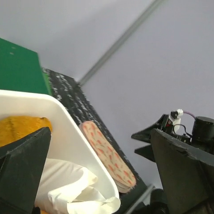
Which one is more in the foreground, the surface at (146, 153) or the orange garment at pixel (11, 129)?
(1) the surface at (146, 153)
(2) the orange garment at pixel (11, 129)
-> 2
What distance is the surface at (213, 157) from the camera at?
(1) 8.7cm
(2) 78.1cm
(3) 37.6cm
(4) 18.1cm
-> 1
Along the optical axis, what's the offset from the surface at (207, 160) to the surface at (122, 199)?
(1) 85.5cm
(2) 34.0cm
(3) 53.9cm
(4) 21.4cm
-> 3
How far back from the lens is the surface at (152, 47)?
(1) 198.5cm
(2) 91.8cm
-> 2
